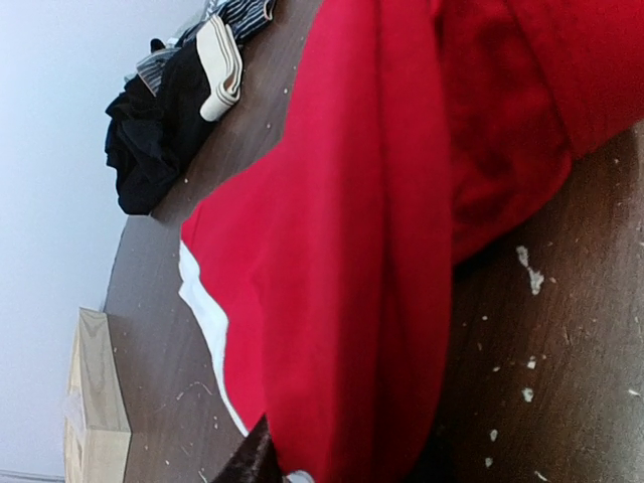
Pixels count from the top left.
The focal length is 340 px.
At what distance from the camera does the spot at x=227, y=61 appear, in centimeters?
28.4cm.
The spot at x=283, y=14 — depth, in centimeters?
27.7cm.
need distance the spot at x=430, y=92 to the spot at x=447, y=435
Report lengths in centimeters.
9.0cm.
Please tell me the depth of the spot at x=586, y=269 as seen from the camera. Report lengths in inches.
2.8in.
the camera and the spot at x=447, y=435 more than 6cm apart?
Yes.
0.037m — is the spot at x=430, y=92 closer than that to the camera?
No.
